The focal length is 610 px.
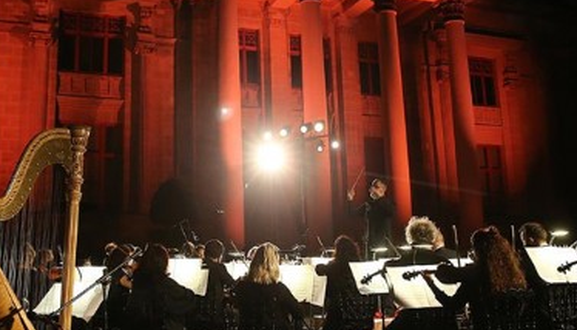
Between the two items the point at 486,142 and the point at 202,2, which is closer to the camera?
the point at 202,2

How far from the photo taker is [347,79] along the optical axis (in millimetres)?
23506

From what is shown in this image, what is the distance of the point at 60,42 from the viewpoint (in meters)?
20.4

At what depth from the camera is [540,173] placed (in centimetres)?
2736

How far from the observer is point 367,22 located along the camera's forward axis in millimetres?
24668

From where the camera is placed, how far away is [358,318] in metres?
8.25

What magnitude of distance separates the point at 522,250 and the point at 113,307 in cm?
533

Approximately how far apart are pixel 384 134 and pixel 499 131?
8.33 meters

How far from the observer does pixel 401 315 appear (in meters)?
7.12

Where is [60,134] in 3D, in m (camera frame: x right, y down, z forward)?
(-2.14, -0.28, 5.62)

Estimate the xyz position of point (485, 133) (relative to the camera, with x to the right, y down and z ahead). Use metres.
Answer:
(8.40, -1.35, 26.81)

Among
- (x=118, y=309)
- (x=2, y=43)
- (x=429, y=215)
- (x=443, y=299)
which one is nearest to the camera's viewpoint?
(x=443, y=299)

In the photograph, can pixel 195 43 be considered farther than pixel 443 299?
Yes

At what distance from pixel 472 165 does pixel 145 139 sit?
11283mm

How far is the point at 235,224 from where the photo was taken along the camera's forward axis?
58.0 feet

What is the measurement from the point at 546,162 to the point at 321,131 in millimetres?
14859

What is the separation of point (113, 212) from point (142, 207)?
956 mm

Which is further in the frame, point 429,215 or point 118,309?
point 429,215

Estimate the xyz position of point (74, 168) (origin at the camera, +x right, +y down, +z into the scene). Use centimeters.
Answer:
(-199, 4, 559)

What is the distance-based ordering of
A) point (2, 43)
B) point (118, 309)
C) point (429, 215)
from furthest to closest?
point (429, 215) → point (2, 43) → point (118, 309)

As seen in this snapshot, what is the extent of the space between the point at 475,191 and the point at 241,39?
10011 mm

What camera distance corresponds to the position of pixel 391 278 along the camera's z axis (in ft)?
22.2

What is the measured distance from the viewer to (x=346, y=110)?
76.1ft
